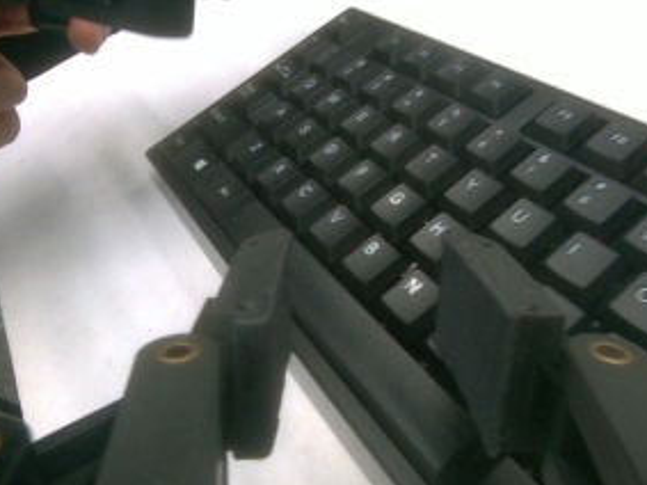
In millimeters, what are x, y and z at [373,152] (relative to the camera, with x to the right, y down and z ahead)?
(18, -33, 180)

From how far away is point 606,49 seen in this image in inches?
8.18

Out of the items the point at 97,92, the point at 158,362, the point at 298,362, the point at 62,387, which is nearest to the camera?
the point at 158,362

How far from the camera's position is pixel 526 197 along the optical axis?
0.495 ft

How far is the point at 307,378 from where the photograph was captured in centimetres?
15.5

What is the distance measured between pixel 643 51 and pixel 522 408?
0.635ft

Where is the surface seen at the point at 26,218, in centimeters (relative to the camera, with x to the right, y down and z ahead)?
(-15.1, -1.2, 25.0)

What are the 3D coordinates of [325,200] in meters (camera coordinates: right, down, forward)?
(0.001, -0.015, 0.172)

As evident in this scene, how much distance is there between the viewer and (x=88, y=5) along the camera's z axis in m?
0.131

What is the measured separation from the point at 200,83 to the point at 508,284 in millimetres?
248

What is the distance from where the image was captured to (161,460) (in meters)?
0.051

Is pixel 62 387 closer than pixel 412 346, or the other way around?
pixel 412 346

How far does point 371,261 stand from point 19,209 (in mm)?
205

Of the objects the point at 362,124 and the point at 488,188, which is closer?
the point at 488,188

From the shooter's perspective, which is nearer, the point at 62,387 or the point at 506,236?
the point at 506,236

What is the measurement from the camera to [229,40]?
0.997 feet

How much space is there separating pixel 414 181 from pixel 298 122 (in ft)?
0.204

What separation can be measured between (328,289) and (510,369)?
84 millimetres

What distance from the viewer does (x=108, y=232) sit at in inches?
8.87

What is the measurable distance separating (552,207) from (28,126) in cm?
30.6

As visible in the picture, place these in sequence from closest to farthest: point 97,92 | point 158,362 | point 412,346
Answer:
point 158,362, point 412,346, point 97,92

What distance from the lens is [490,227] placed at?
0.144 meters

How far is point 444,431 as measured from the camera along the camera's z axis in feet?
0.384
